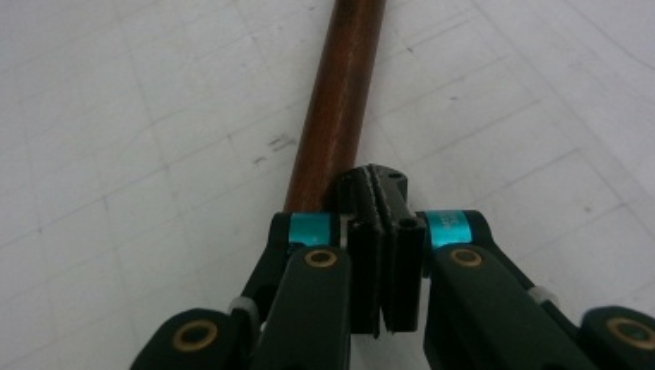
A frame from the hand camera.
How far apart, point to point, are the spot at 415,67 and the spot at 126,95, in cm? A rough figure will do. Straight line: 11 centimeters.
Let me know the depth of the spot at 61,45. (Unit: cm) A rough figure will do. Its depth is about 16 centimeters.
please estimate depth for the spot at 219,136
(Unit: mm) Maybe 127 millimeters.
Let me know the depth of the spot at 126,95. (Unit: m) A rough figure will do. Somewhere near 0.14 meters.
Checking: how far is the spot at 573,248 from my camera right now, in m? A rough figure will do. Close to 0.10 meters.
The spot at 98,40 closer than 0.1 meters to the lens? No.
